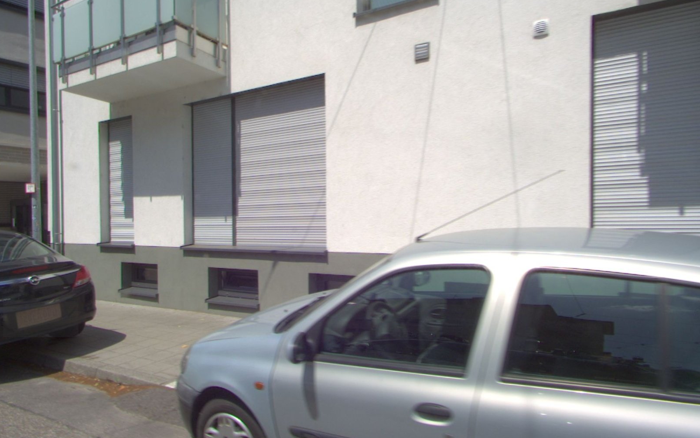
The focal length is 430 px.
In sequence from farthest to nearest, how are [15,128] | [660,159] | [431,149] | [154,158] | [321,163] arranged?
[15,128], [154,158], [321,163], [431,149], [660,159]

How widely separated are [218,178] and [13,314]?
3.56 meters

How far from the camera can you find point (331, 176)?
19.4 feet

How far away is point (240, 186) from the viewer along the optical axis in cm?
696

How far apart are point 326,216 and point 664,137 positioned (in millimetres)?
3951

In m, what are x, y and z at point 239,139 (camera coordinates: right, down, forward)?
(-1.80, -1.25, 6.96)

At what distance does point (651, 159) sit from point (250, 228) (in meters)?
5.26

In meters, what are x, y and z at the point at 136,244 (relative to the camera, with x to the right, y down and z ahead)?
(-4.00, 0.45, 7.88)

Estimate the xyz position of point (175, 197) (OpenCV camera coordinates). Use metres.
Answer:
(-3.08, -0.37, 7.45)

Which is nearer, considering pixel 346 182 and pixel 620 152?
pixel 620 152

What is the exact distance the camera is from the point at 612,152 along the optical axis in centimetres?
454

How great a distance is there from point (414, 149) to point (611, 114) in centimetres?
208

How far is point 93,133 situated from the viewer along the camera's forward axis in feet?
28.3

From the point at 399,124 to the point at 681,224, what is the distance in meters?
3.09

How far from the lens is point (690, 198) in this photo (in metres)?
4.23

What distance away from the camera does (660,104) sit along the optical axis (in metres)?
4.34

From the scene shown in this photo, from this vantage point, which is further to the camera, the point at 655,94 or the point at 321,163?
the point at 321,163

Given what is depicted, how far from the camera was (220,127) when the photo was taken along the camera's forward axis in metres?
7.16

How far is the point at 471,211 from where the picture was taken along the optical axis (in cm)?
501

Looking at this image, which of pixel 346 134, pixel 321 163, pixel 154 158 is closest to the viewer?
pixel 346 134

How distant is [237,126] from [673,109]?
18.7 feet

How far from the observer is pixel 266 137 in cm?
671

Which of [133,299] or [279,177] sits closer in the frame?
[279,177]
